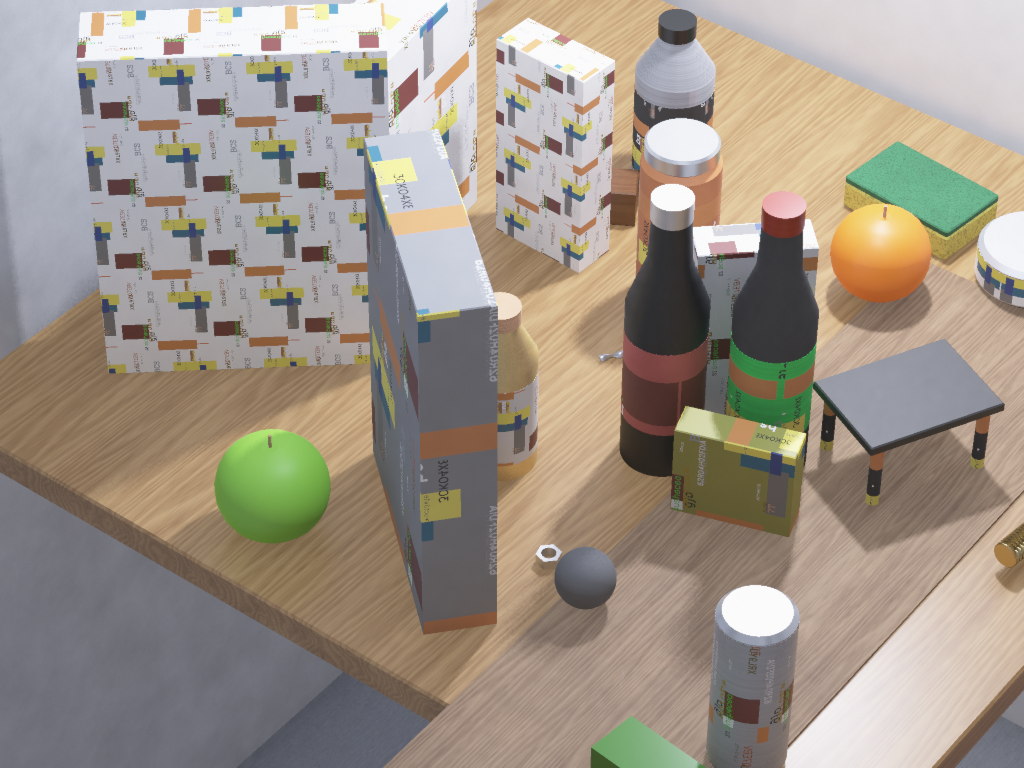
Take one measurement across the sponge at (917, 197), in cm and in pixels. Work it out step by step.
Actual size ≈ 10.9 cm
Opposite edges: (861, 166), (980, 232)
Size in the image = √((980 - 861)² + (232 - 166)²) = 136 px
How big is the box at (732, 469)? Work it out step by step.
Actual size ≈ 9.2 cm
Opposite edges: (673, 456), (801, 486)
Size in the image = √((801 - 673)² + (486 - 456)²) = 131 px
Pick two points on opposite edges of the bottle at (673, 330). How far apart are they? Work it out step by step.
Actual size ≈ 5.9 cm
Opposite edges: (624, 328), (708, 332)
Size in the image = √((708 - 624)² + (332 - 328)²) = 84 px
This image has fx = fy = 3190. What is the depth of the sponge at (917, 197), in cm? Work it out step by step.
Depth = focal length × actual size / size in the image = 3190 × 10.9 / 136 = 255.7 cm
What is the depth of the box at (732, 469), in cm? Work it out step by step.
Depth = focal length × actual size / size in the image = 3190 × 9.2 / 131 = 224.0 cm
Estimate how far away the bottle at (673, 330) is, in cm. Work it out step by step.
Depth = focal length × actual size / size in the image = 3190 × 5.9 / 84 = 224.1 cm
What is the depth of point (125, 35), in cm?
221.1
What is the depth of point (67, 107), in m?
2.326
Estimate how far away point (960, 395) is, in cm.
226.7
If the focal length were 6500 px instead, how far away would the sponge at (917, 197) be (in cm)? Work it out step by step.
Depth = focal length × actual size / size in the image = 6500 × 10.9 / 136 = 521.0 cm
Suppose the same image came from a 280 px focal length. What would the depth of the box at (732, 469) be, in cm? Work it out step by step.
Depth = focal length × actual size / size in the image = 280 × 9.2 / 131 = 19.7 cm
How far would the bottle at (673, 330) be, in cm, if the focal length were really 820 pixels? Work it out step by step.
Depth = focal length × actual size / size in the image = 820 × 5.9 / 84 = 57.6 cm
